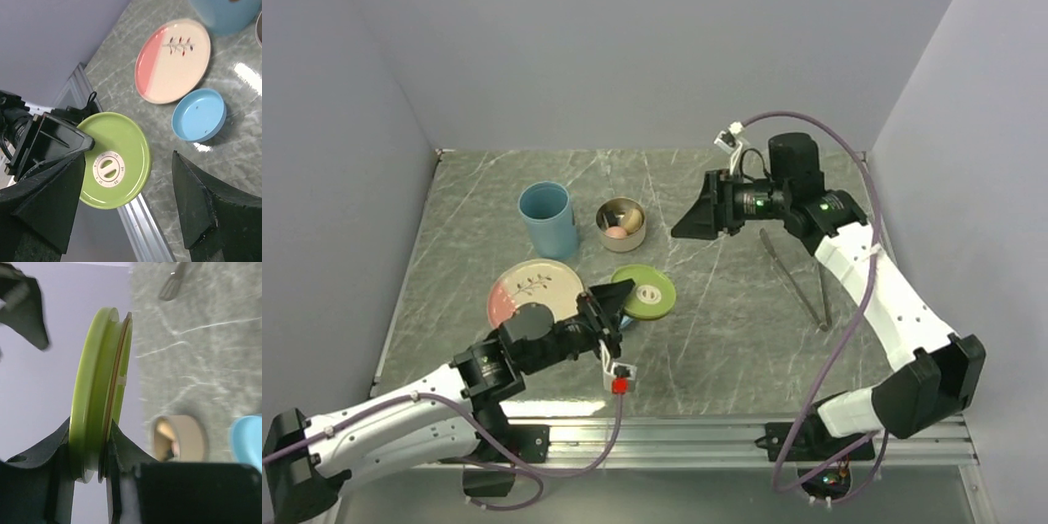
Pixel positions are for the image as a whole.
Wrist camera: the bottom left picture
In which direction and by how much should the end effector translate sideways to align with the lid at pixel (99, 382)?
Answer:
0.2 in to the right.
Let me know the depth of the lid at pixel (99, 382).
Answer:
3.9 in.
